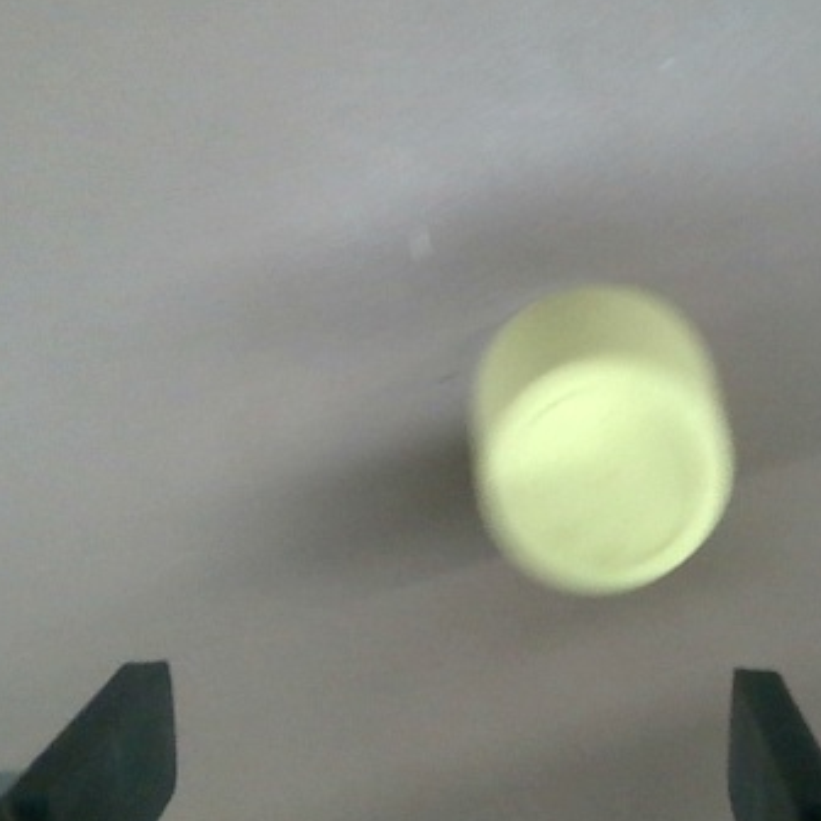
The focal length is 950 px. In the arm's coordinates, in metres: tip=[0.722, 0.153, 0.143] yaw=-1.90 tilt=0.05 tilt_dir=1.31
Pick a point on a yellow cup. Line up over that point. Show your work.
Yellow cup: pixel (602, 433)
Where the gripper would land: (509, 476)
Offset right in the image ≈ 0.027 m
Offset up in the image ≈ 0.032 m
Image right, in the arm's axes = (cos(yaw), sin(yaw)) = (cos(-1.90), sin(-1.90)) = (-0.323, -0.946)
Image up, in the arm's axes = (-sin(yaw), cos(yaw)) = (0.946, -0.323)
Move = offset right × image right + offset up × image up = 0.027 × (-0.323, -0.946) + 0.032 × (0.946, -0.323) = (0.022, -0.036) m
Goal = tip + move = (0.722, 0.153) + (0.022, -0.036) = (0.744, 0.117) m
Distance to move = √(0.022² + (-0.036)²) = 0.042 m
Lined up to begin with (within 0.02 m)? 0.042 ≥ 0.02, so no
